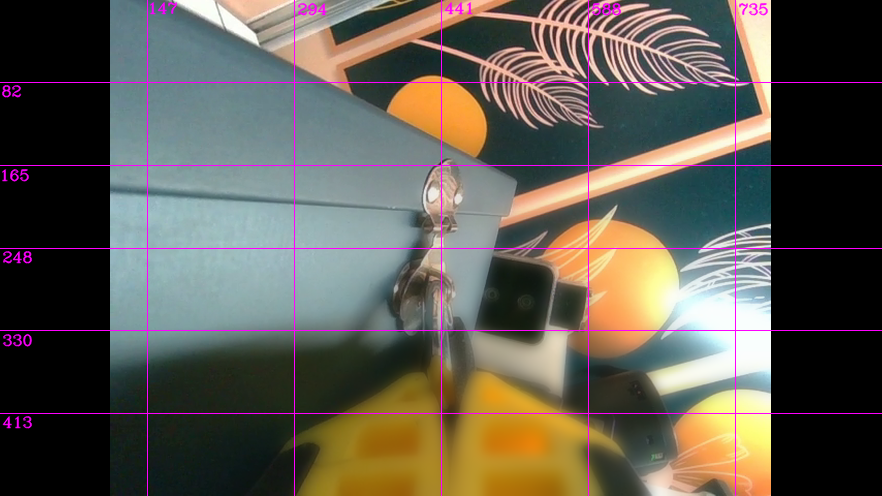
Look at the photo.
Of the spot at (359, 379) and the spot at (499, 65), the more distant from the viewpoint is the spot at (499, 65).
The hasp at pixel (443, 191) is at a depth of 10.3 cm.
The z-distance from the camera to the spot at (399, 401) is 7.9 cm.
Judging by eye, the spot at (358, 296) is 8.4 cm from the camera.
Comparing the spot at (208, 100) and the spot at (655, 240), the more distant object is the spot at (655, 240).
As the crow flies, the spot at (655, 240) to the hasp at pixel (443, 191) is 66.0 cm.
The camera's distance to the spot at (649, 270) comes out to 66.6 cm.
